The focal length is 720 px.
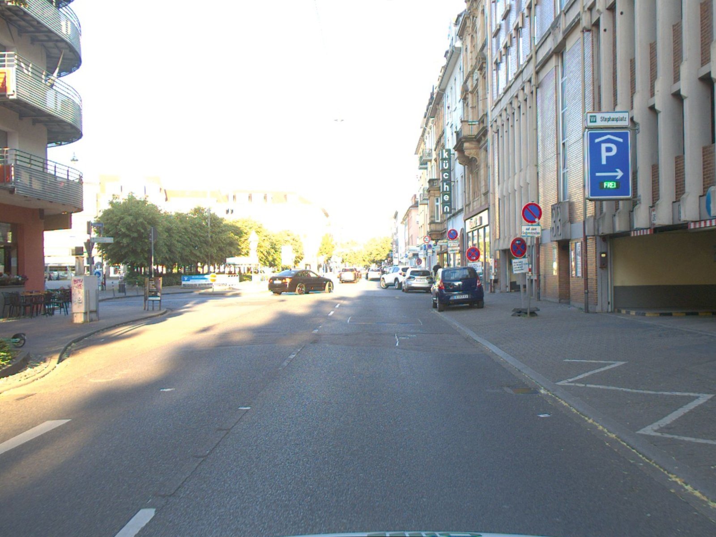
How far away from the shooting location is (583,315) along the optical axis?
802 inches

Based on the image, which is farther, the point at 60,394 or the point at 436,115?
the point at 436,115

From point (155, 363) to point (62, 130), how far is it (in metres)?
18.8

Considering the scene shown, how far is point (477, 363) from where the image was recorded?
1203cm

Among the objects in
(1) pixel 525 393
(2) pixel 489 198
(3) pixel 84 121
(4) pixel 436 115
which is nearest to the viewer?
(1) pixel 525 393

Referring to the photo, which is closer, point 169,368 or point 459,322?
point 169,368

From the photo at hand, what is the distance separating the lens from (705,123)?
14.2 m

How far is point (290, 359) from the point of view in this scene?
39.5 feet

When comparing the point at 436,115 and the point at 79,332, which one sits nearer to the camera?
the point at 79,332

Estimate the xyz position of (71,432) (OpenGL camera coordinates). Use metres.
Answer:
(-2.83, -1.54, -7.29)

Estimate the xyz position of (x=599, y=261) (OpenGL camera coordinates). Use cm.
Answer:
(704, 20, -2078)

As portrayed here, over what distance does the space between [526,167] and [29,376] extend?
74.6ft

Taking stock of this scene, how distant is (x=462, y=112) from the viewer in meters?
50.8

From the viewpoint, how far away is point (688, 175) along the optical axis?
14.4 m

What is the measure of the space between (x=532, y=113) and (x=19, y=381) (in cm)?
2278

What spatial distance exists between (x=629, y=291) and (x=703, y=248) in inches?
98.9

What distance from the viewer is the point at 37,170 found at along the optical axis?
2690 cm

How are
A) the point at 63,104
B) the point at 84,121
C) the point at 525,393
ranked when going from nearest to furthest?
the point at 525,393, the point at 63,104, the point at 84,121

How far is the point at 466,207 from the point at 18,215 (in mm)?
30506

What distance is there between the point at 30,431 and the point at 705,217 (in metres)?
12.5

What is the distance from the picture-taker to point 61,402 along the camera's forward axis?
911 cm

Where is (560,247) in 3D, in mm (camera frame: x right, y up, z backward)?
(7062, 700, -25009)

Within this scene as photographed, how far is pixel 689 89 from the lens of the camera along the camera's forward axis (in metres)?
14.3
